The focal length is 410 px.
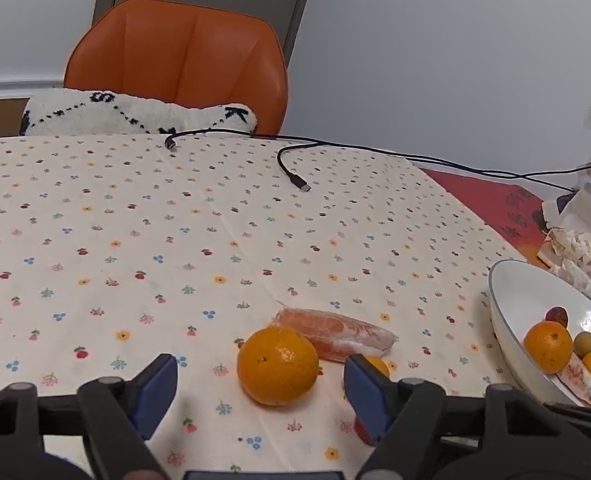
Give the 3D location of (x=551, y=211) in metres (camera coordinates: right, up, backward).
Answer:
(0.479, 0.059, -0.650)

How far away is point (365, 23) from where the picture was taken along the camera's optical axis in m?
1.334

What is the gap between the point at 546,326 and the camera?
26.6 cm

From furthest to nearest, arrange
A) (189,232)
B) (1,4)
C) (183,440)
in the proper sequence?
(1,4) > (189,232) > (183,440)

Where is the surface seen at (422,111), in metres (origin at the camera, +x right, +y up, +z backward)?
(0.396, 0.399, -1.179)

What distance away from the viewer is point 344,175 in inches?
19.90

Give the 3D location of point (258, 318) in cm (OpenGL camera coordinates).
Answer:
(-2.2, -4.8, -24.4)

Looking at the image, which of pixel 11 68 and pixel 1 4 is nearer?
pixel 1 4

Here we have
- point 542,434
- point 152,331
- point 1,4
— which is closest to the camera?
point 542,434

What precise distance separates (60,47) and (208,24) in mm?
840

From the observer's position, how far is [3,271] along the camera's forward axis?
0.667 feet

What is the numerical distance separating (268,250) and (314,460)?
172 millimetres

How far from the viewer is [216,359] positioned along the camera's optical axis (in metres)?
0.206

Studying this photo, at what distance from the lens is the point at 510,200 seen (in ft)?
2.407

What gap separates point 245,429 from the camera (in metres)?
0.176

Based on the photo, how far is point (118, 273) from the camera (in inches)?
9.37

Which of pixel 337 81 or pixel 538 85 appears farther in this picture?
pixel 337 81

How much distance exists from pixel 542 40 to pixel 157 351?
3.623ft

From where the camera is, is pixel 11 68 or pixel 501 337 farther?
pixel 11 68

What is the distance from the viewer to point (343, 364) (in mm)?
232

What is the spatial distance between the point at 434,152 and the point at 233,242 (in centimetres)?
100.3

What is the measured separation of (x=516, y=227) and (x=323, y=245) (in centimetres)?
42.8

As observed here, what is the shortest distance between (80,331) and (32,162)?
8.87 inches
